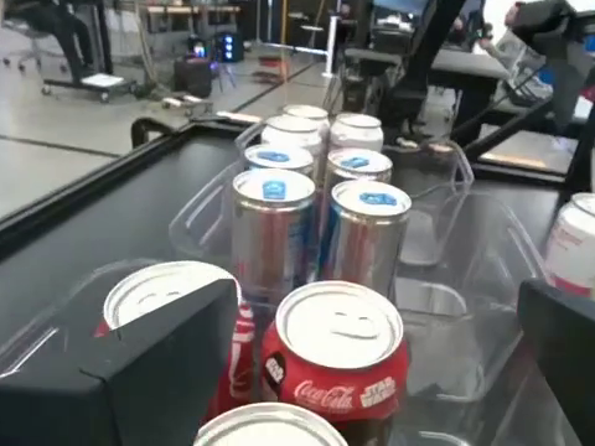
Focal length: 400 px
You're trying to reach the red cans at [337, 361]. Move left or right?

Left

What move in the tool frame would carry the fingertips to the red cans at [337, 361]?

Left: 0.6in, down: 1.7in, forward: 1.1in

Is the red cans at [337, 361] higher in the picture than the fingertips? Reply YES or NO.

NO

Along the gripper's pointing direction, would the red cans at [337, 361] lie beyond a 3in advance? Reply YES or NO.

NO

